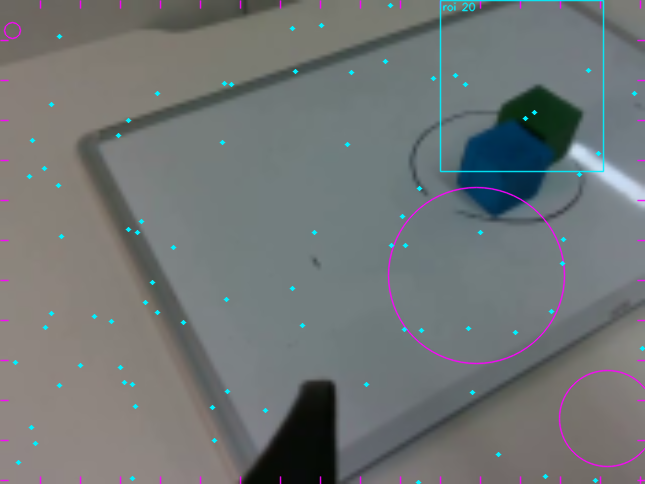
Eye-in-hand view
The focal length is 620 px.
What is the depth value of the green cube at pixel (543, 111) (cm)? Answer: 51.8cm.
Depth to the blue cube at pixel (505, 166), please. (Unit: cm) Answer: 47.8cm.
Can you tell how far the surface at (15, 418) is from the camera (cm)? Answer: 39.8cm.
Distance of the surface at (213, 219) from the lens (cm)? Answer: 51.1cm.
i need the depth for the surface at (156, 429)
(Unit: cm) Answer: 39.4cm.
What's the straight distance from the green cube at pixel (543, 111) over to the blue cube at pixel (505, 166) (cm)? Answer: 7.8cm.
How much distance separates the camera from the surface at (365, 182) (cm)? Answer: 54.0cm.
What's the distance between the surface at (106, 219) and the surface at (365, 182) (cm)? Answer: 22.0cm.
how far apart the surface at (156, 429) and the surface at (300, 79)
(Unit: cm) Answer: 38.8cm.
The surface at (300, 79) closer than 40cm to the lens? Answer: No.
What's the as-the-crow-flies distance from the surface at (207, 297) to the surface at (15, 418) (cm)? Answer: 14.5cm.
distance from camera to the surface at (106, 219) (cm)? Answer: 51.2cm.
